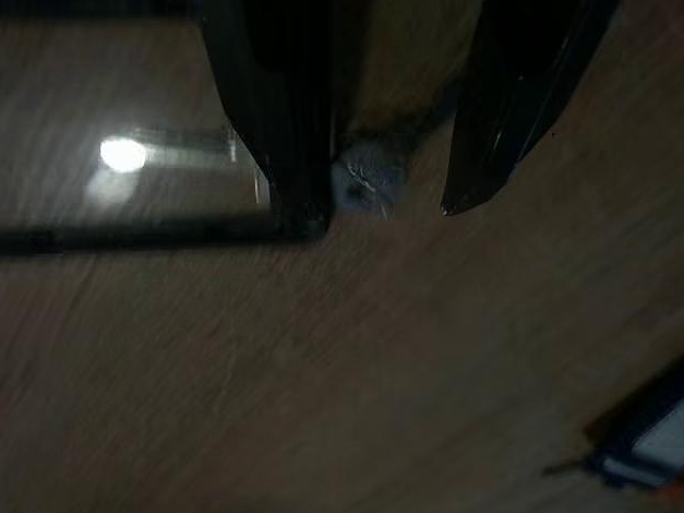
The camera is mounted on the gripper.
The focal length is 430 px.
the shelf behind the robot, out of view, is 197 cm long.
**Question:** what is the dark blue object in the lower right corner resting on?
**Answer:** the brown surface

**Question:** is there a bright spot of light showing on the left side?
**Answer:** yes, there is

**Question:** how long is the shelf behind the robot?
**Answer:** 197 cm

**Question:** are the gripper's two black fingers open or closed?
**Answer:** open

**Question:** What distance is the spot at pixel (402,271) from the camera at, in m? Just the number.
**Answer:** 0.141

